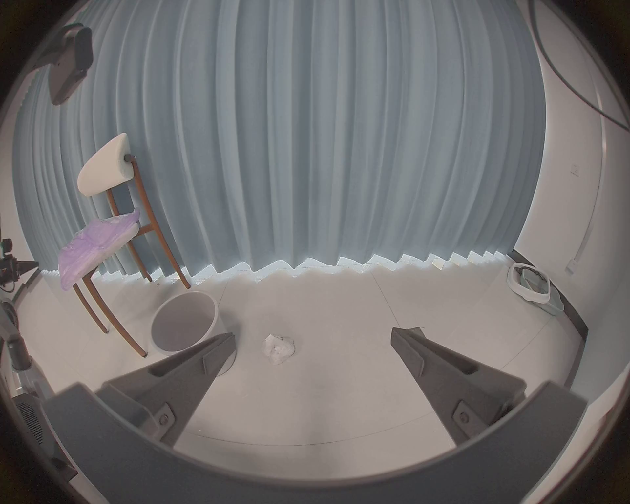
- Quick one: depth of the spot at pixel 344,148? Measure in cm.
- The camera is 56.2 centimeters from the spot at pixel 344,148.
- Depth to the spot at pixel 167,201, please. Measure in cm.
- Close to 59.6 centimeters.
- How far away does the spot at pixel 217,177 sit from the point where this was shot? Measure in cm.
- Roughly 63.1 centimeters.
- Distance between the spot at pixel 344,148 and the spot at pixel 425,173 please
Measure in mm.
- My estimate is 386 millimeters.
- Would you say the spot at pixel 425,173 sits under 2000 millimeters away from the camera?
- Yes
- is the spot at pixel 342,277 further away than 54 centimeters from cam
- Yes
